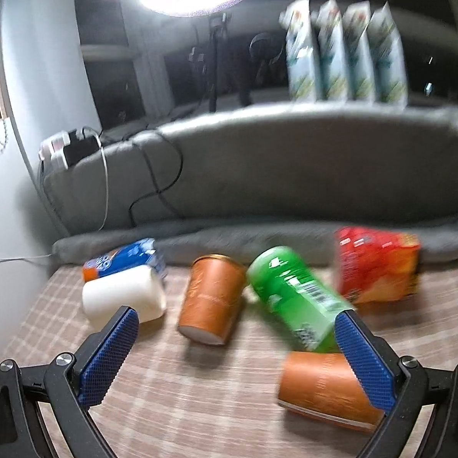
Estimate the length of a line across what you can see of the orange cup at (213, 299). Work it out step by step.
Physical size ≈ 6.5 cm
Edge pixels: (185, 292), (242, 307)
Size in pixels = √((242 - 185)² + (307 - 292)²) = 59 px
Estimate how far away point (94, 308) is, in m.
0.244
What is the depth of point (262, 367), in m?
0.219
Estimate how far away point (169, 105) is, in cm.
96.9
